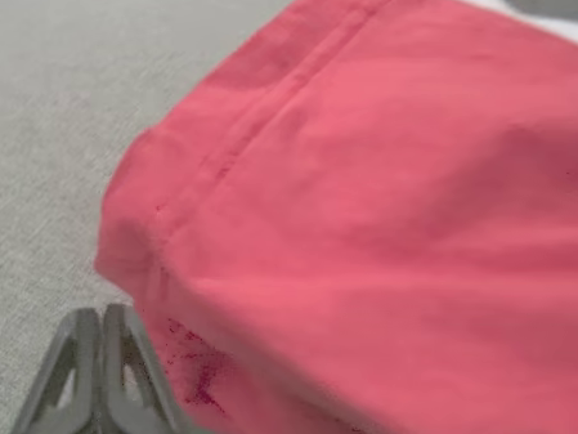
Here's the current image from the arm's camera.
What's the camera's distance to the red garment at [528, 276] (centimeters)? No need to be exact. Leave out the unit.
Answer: 13
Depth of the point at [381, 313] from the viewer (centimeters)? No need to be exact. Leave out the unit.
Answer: 12
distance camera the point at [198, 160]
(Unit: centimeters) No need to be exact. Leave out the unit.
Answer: 14
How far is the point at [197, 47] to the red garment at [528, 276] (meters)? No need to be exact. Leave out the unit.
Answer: 0.21
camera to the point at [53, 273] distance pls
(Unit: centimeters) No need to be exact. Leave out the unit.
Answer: 18
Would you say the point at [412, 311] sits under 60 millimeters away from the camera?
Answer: Nope.
